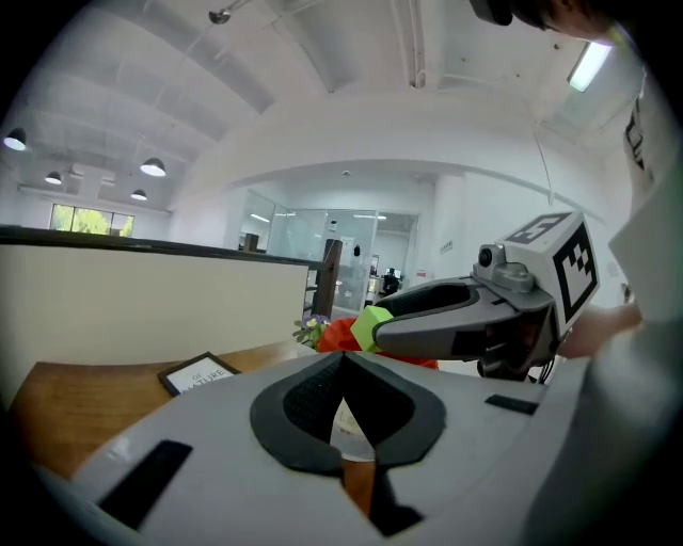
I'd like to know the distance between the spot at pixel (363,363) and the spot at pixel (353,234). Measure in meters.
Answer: approx. 3.60 meters
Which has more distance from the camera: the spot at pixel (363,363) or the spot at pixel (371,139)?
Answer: the spot at pixel (371,139)
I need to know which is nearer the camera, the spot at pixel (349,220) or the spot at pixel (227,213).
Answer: the spot at pixel (227,213)
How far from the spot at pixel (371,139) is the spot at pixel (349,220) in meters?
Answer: approx. 2.14 meters
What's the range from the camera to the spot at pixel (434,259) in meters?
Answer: approx. 2.34 meters
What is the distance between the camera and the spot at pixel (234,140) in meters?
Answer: approx. 2.38 meters
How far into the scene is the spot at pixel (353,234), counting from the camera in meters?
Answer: approx. 3.56 meters
